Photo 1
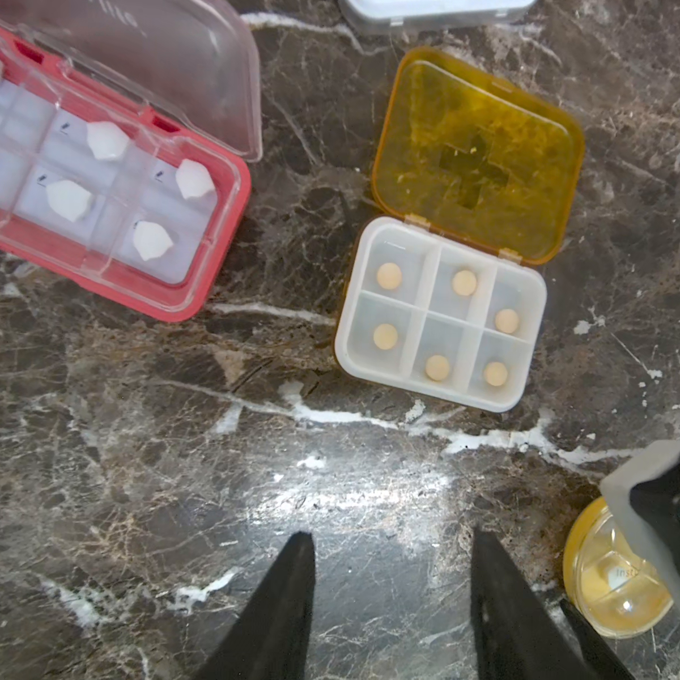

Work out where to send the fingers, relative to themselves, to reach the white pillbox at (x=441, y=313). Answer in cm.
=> right 2.5, up 1.4, forward 11.3
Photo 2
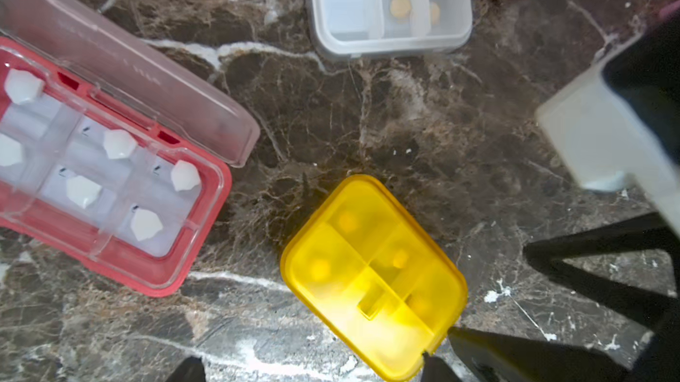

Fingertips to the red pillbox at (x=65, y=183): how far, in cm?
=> 13.7
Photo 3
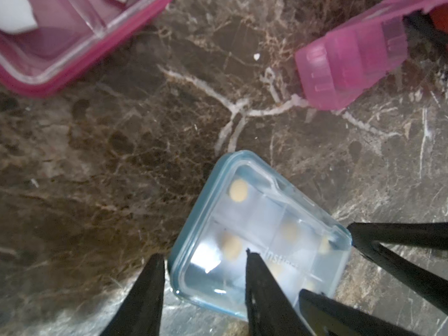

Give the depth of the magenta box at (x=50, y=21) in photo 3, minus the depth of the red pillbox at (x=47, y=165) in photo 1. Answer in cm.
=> -6.9
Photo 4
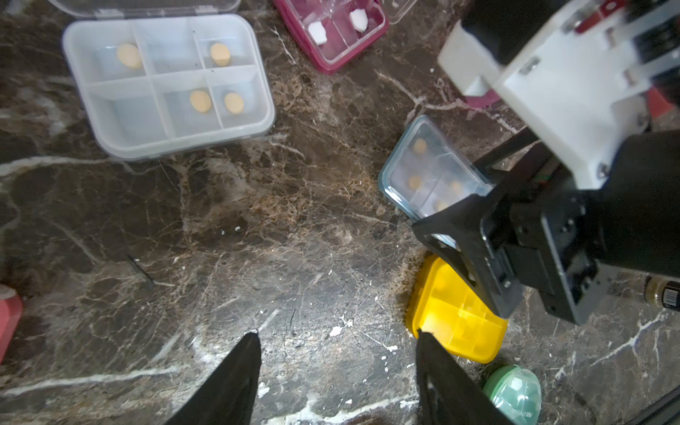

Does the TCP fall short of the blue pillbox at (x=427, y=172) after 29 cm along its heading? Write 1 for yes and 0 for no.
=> 0
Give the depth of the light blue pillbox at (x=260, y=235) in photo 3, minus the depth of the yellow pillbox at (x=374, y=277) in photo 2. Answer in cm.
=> -4.9
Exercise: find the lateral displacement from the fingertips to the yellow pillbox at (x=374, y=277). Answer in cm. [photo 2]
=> right 3.3
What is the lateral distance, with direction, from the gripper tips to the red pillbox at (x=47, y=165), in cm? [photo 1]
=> left 12.8
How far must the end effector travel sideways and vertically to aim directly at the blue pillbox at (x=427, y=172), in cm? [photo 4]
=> right 7.5, up 2.6
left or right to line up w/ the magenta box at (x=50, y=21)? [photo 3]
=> left
